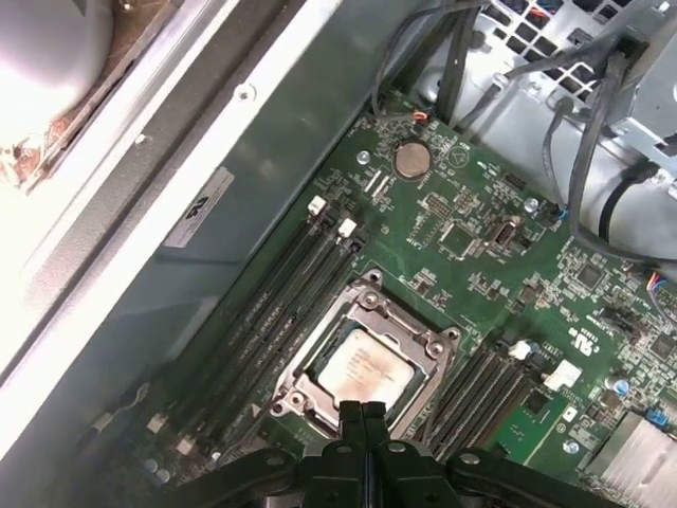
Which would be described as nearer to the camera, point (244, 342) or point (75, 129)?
point (244, 342)

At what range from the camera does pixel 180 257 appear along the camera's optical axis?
0.147 meters

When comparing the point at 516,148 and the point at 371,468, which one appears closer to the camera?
the point at 371,468

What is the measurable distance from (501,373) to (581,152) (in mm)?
124

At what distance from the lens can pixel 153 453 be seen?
9.44 inches

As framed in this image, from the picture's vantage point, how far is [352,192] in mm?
244

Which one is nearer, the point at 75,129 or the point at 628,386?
the point at 628,386

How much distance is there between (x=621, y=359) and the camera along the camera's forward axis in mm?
240

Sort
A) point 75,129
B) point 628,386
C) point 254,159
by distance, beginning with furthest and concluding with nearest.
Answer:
1. point 75,129
2. point 628,386
3. point 254,159

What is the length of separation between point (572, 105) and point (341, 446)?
0.808 feet

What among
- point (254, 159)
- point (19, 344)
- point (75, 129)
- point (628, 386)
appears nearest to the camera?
point (19, 344)

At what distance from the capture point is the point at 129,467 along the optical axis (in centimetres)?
24.1

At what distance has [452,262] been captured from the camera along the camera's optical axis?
0.794 ft

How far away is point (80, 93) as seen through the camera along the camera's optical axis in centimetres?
26.0

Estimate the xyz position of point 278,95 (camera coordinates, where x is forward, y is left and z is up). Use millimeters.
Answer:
(100, 14, 39)

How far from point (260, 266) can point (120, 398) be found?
0.320ft

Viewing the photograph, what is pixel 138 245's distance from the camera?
0.309ft

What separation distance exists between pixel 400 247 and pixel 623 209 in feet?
0.463

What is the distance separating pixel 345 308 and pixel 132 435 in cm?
14.3

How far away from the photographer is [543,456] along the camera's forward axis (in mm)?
239

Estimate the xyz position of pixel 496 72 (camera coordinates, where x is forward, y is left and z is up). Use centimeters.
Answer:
(25.8, -10.0, 11.5)

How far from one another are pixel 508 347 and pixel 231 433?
16.3 centimetres

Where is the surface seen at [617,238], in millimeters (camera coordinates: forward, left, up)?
(254, -172, 12)
